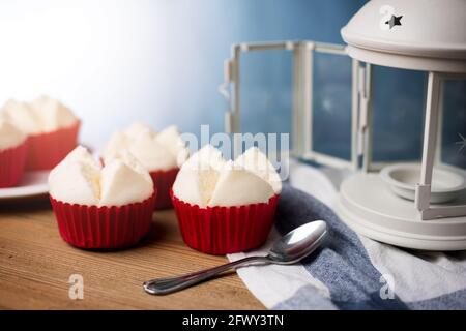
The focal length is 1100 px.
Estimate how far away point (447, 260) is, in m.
0.704
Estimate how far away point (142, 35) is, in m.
0.939
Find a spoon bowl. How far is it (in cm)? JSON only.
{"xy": [298, 242], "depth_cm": 70.4}
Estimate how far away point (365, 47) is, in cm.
69.3
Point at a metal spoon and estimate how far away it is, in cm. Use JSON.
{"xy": [275, 256], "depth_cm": 69.8}
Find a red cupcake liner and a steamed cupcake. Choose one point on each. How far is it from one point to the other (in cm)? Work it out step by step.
Red cupcake liner: at (104, 223), depth: about 70.7 cm
Steamed cupcake: at (226, 201), depth: about 69.4 cm
Offset in the image plane: about 8.0 cm
Depth offset = 70.7 - 69.4 = 1.3 cm
Total distance = sqrt(offset in the image plane^2 + depth offset^2) = sqrt(8.0^2 + 1.3^2) = 8.1 cm
